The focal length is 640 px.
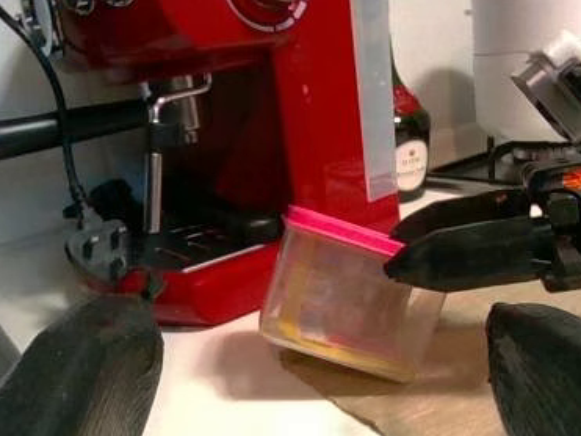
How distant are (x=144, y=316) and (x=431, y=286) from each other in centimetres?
22.8

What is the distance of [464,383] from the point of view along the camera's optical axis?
336mm

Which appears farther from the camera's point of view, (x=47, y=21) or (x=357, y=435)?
(x=47, y=21)

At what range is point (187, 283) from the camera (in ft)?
1.486

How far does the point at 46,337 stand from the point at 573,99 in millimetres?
252

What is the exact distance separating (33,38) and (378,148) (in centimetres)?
27.8

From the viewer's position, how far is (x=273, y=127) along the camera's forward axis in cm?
49.7

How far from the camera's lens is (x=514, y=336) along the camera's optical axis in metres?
0.094

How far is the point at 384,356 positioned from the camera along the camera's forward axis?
0.339m

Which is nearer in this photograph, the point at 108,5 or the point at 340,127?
the point at 108,5

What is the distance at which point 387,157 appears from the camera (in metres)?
0.549

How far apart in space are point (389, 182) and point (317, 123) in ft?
0.315

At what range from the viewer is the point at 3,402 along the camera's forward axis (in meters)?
0.065

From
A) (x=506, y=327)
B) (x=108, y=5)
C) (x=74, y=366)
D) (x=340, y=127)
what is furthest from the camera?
(x=340, y=127)

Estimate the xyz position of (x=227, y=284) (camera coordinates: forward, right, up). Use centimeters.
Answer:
(46.0, -4.6, -4.9)

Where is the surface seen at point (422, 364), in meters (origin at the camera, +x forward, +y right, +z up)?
(0.361, 0.075, -0.084)

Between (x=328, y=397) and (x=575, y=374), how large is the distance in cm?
27.9

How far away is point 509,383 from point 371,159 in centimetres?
45.0

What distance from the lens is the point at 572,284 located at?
291 millimetres

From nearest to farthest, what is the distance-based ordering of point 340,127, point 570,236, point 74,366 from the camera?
point 74,366 < point 570,236 < point 340,127

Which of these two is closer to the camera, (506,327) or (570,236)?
(506,327)

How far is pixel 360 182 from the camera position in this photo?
0.530 meters

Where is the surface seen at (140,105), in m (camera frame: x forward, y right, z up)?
(0.508, -0.120, 0.088)
